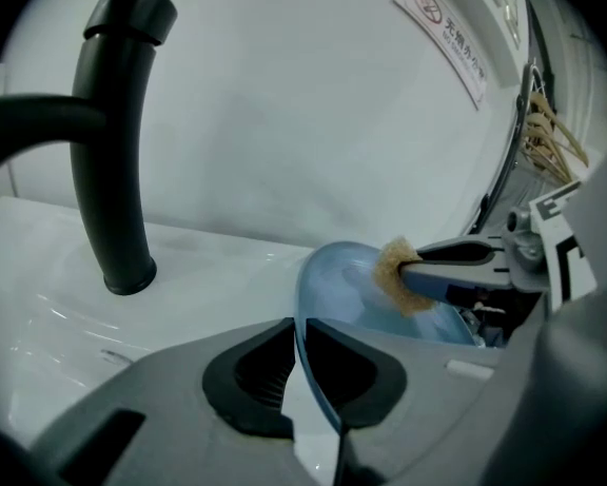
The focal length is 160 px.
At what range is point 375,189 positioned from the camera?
0.703 feet

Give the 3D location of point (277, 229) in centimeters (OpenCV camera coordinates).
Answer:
(-3.5, -1.9, 21.2)

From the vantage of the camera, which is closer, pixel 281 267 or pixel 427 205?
pixel 281 267

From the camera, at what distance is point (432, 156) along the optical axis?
201 millimetres

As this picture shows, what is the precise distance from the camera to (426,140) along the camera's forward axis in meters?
0.18

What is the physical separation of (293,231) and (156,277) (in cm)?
16.7

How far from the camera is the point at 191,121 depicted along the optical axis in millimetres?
112

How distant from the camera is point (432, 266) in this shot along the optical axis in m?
0.12

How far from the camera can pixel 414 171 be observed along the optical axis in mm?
211

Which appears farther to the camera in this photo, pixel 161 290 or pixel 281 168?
pixel 281 168

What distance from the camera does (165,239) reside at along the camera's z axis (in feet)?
0.41

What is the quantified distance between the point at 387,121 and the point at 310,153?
0.11 metres

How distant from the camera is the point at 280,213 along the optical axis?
7.85 inches

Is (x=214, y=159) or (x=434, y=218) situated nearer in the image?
(x=214, y=159)

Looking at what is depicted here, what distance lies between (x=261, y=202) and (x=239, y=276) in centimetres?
9.1

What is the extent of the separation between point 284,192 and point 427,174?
242mm

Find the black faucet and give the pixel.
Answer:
[113,166]

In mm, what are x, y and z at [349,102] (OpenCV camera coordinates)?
(52, -156, 140)
